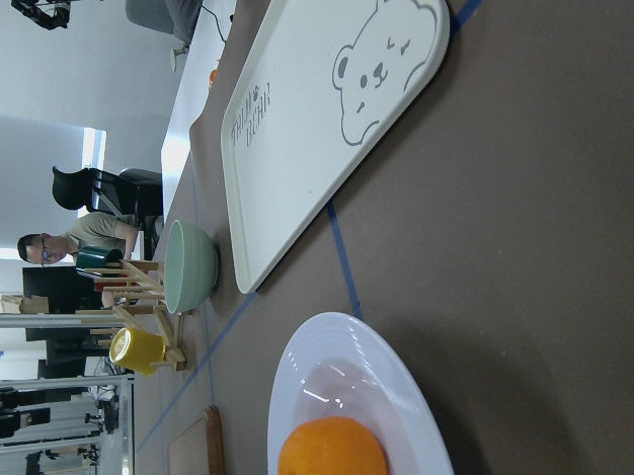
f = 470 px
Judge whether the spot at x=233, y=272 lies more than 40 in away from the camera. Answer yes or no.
no
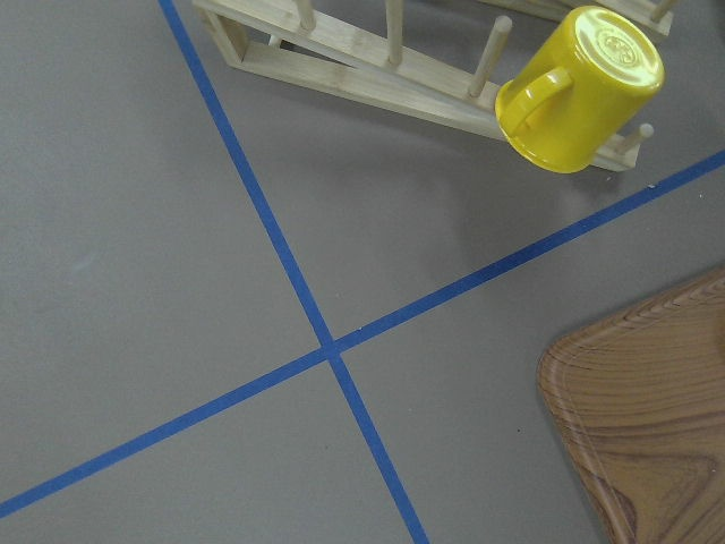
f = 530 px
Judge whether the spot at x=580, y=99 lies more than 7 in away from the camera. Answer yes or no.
yes
